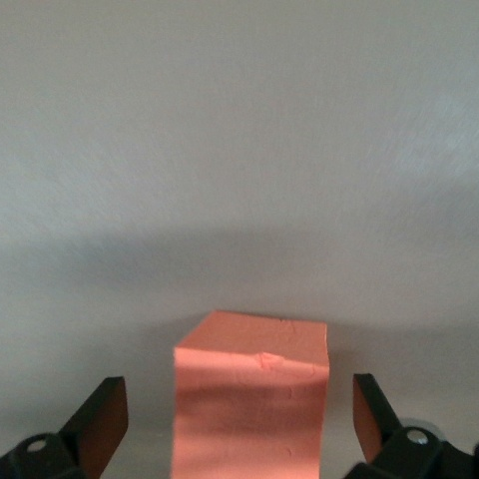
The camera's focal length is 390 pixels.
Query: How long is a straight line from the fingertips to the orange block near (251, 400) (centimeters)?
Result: About 1.5 centimeters
